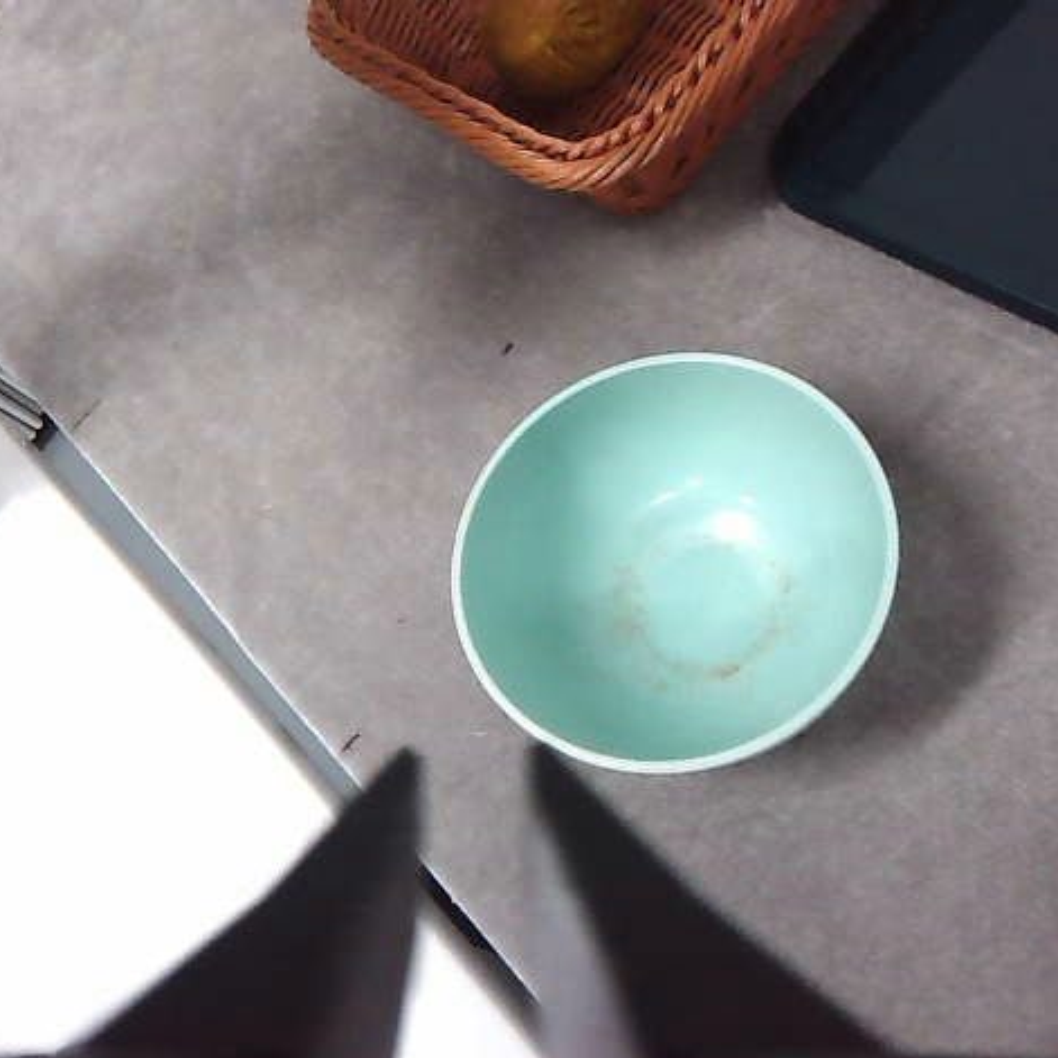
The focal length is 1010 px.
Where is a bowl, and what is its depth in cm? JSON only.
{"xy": [677, 562], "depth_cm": 32.6}
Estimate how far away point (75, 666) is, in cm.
41.3
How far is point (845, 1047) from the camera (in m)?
0.066
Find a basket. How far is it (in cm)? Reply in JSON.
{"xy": [632, 124], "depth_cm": 32.1}
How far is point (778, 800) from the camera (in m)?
0.290
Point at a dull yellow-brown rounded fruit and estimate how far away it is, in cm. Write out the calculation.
Position in the image: (562, 34)
Opposite edges: (486, 50), (630, 50)
Size in the image = 630 - 486 = 144 px
Real size ≈ 5.5 cm
Depth = focal length × real size / size in the image = 1010 × 5.5 / 144 = 38.6 cm
